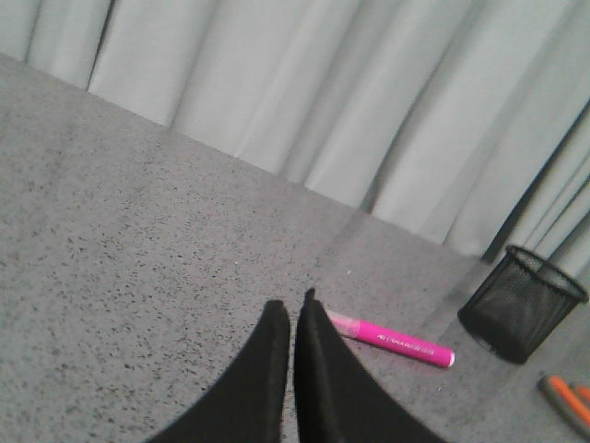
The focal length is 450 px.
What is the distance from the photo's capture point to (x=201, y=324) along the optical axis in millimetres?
310

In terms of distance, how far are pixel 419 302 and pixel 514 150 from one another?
323mm

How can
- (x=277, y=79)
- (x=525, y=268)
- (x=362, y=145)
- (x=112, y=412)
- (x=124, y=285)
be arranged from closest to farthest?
1. (x=112, y=412)
2. (x=124, y=285)
3. (x=525, y=268)
4. (x=277, y=79)
5. (x=362, y=145)

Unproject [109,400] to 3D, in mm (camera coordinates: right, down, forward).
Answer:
(-95, 100, 233)

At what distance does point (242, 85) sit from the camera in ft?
1.96

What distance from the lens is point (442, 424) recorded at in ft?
1.11

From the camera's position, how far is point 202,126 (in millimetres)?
622

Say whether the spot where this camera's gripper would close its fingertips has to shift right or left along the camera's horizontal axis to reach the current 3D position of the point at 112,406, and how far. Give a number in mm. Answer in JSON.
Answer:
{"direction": "left", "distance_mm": 91}

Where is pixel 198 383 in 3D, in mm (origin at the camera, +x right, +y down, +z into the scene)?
(-57, 105, 267)

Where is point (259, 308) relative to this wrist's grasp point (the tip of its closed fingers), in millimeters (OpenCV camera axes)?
(-28, 49, 238)

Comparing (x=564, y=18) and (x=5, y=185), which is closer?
(x=5, y=185)

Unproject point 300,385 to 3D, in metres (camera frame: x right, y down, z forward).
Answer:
(0.001, 0.039, 0.098)

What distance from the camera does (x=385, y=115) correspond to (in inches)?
24.35

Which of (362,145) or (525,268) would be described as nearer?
(525,268)

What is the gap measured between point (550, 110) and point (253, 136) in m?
0.42

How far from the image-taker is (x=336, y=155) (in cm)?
62.8

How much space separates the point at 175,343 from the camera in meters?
0.28

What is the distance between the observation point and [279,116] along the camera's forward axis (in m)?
0.59

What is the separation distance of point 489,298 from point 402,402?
7.75 inches

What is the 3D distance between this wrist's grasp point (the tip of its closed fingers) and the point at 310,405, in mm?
35

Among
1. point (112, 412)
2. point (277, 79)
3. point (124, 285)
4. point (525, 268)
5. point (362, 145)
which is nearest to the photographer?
point (112, 412)

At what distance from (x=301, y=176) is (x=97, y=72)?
295 millimetres

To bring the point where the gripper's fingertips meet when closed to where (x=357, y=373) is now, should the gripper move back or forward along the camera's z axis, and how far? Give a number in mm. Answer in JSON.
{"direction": "back", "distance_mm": 37}

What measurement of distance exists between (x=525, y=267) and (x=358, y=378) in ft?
1.41

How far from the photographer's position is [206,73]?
1.957 ft

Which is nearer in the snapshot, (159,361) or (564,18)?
(159,361)

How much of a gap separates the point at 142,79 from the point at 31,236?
310mm
